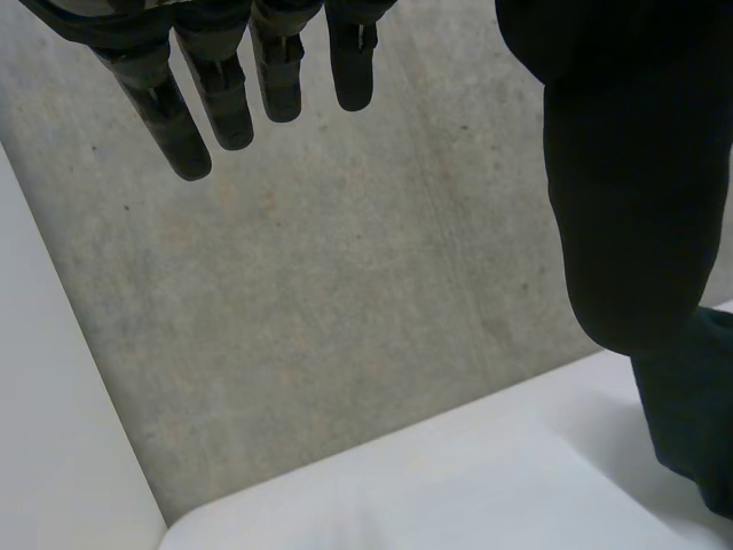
line length point (100, 527) to the plain white panel at (46, 379) - 192 millimeters
the plain white panel at (46, 379) depth - 543 millimeters
more distant of point (12, 392) / point (364, 346) - Point (364, 346)
